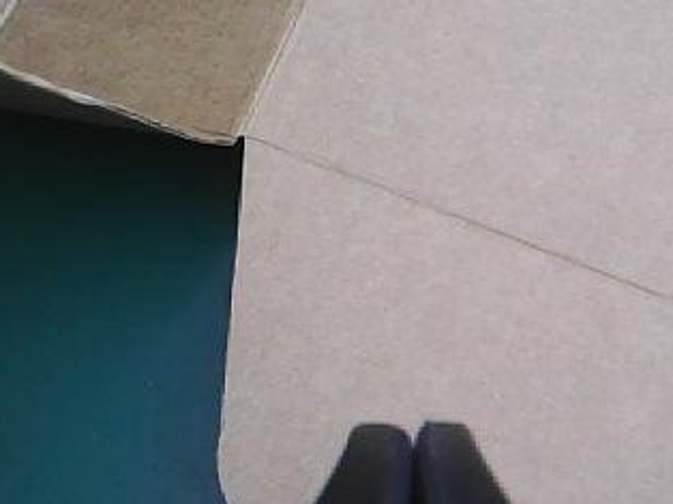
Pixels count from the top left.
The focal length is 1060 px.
The camera depth at point (579,67) is 33.5 centimetres.
The depth of point (641,453) is 28.6 centimetres.
From the viewpoint of this photo, point (616,35) is 34.0 centimetres away.
